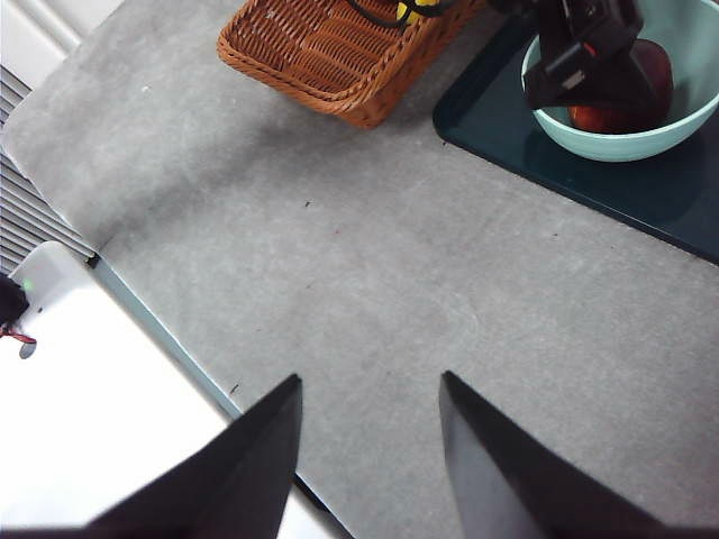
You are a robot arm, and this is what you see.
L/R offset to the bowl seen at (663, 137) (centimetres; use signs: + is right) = 16
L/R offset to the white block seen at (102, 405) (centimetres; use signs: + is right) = -21
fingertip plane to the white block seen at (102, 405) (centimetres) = 23
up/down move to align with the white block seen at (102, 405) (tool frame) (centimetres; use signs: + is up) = -18
